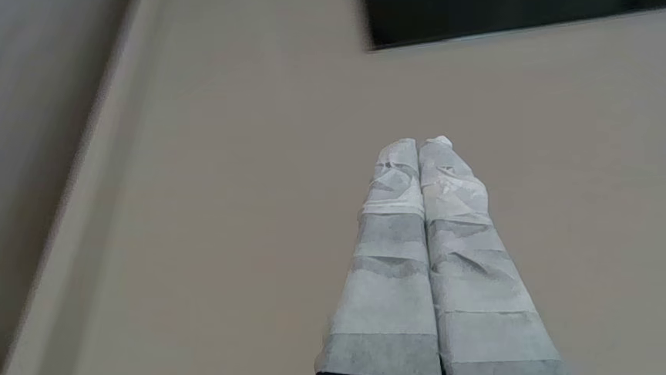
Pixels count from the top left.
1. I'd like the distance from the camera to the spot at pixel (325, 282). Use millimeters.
About 279 mm.
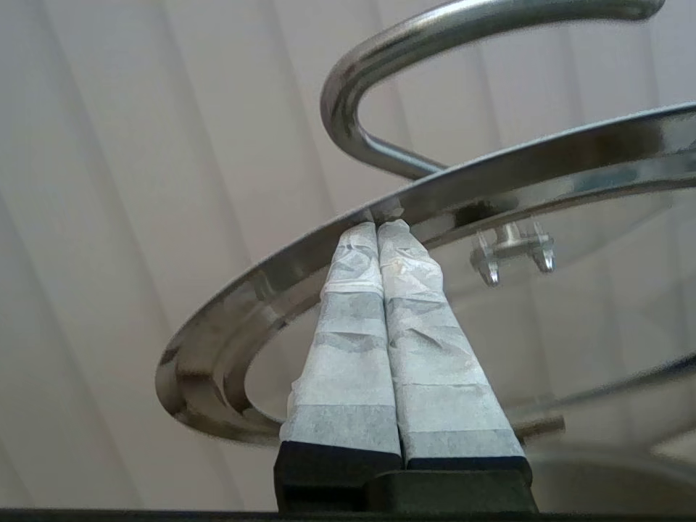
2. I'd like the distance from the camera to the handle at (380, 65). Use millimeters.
About 157 mm.
